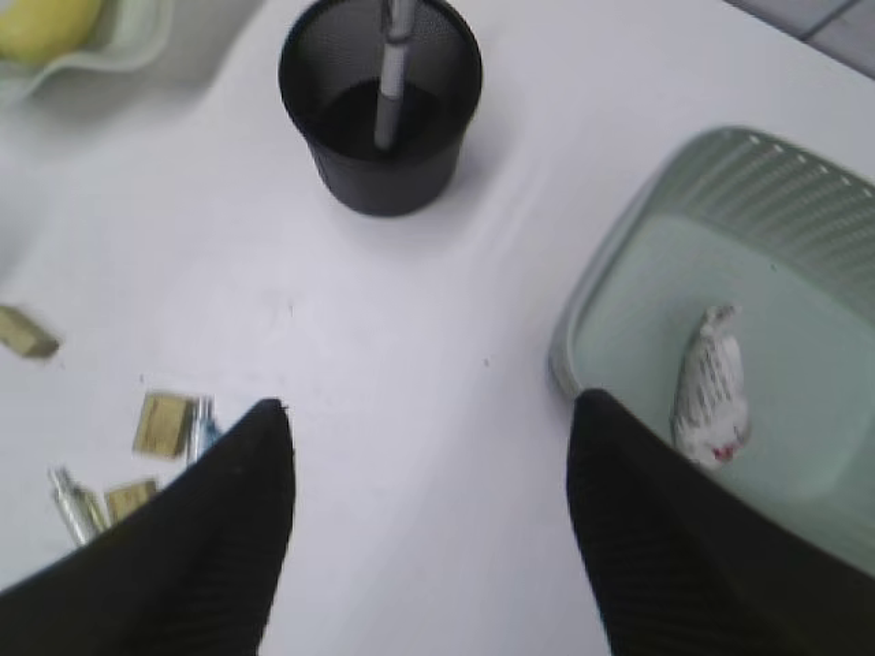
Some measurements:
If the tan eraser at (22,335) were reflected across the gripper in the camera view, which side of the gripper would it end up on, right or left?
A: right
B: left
A
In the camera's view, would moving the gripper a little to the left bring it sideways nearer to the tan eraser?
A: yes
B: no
A
